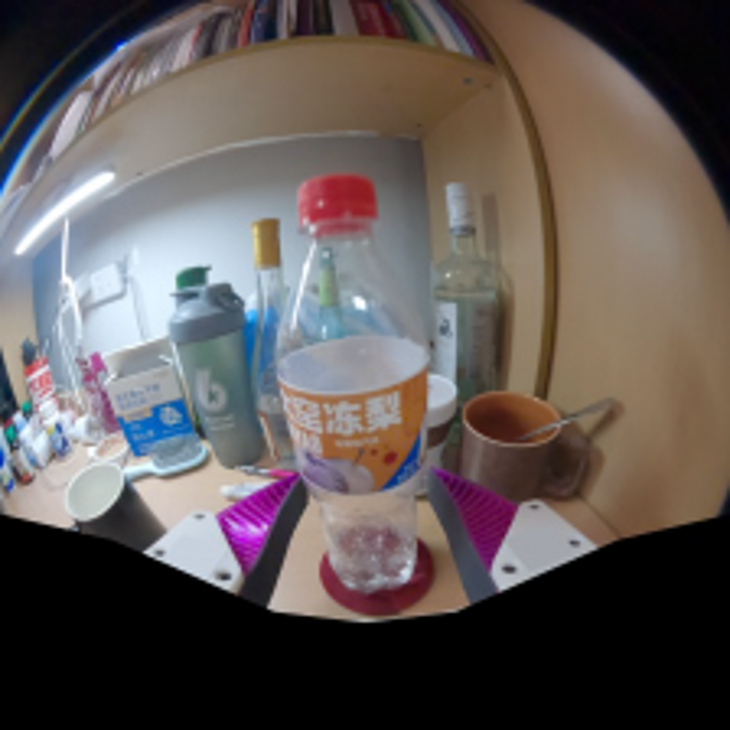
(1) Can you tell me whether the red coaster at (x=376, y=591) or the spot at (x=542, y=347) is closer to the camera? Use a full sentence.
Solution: Looking at the red coaster at (x=376, y=591) and the spot at (x=542, y=347), the camera sits closer to the red coaster at (x=376, y=591).
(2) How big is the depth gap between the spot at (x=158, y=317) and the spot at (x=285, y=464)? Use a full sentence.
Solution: Subtracting the depth of the spot at (x=285, y=464) from that of the spot at (x=158, y=317) gives 7.2 in.
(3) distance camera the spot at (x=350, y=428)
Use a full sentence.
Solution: The range from the camera to the spot at (x=350, y=428) is 3.9 in.
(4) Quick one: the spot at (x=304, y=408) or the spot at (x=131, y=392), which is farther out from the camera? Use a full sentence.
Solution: Of the spot at (x=131, y=392) and the spot at (x=304, y=408), the one sitting further away is the spot at (x=131, y=392).
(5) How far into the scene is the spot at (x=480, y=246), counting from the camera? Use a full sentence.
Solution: The camera sees the spot at (x=480, y=246) at a depth of 13.2 in.
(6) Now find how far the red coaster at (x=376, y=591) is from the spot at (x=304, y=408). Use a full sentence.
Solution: The segment joining the spot at (x=304, y=408) and the red coaster at (x=376, y=591) has a length of 6.2 in.
